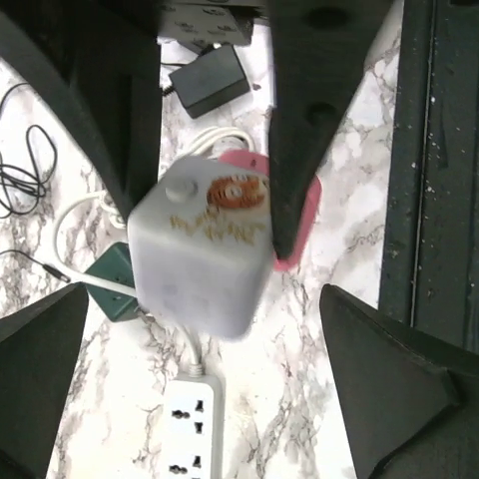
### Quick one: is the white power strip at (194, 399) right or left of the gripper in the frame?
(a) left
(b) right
a

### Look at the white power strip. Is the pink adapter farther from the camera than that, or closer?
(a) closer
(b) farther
a

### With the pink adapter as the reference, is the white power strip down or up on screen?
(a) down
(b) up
a

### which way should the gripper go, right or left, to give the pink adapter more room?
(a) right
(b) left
b

